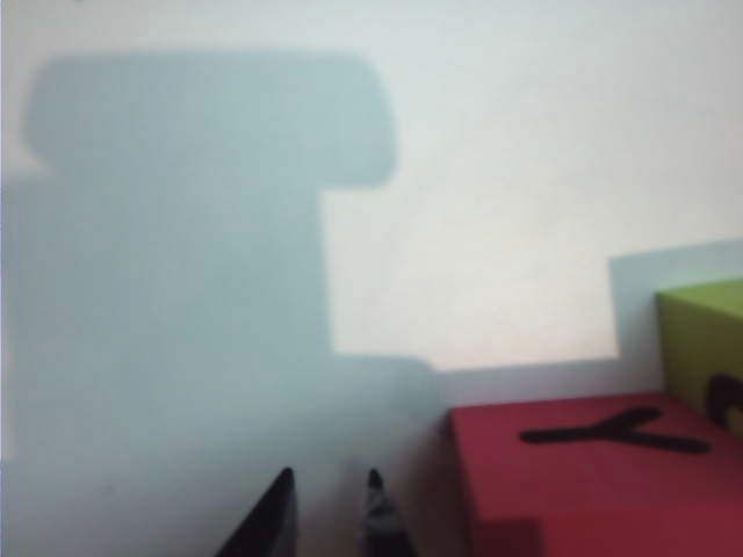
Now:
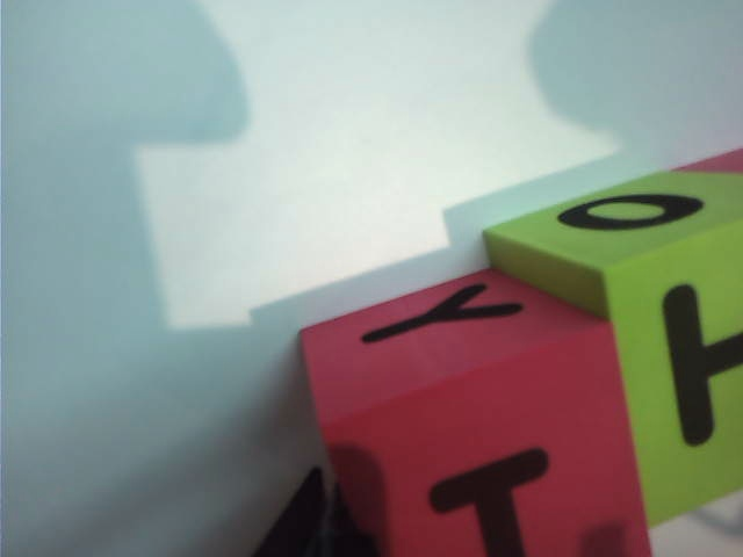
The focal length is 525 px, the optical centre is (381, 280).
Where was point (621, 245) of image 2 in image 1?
out of view
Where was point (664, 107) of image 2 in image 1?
out of view
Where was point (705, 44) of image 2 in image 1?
out of view
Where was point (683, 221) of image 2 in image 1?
out of view
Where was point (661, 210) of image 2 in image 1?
out of view
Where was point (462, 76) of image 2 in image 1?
out of view
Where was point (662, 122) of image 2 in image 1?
out of view
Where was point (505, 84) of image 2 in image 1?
out of view
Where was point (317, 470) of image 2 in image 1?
on the gripper
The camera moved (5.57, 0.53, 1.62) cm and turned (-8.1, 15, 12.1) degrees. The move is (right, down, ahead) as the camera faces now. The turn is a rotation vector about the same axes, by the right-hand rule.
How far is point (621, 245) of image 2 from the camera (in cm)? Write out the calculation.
In image 1: out of view, so can't triangulate
Estimated depth ≈ 9.5 cm
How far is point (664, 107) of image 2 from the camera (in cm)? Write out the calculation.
In image 1: out of view, so can't triangulate
Estimated depth ≈ 14.0 cm
